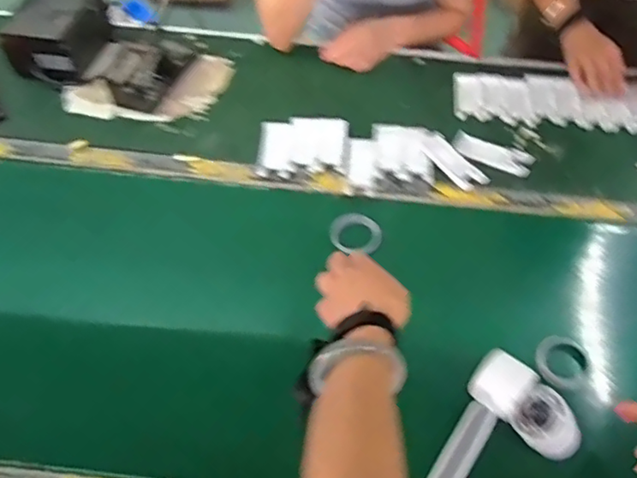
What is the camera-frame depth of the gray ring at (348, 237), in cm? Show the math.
Opposite edges: (328, 234), (382, 234)
Physical size across the view: about 6.9 cm
Apparent size = 382 - 328 = 54 px
Focal length: about 590 px
Distance = focal length * physical size / apparent size = 590 * 6.9 / 54 = 75.4 cm
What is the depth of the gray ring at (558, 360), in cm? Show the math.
Opposite edges: (561, 336), (561, 390)
Physical size across the view: about 6.1 cm
Apparent size = 390 - 336 = 54 px
Distance = focal length * physical size / apparent size = 590 * 6.1 / 54 = 66.6 cm
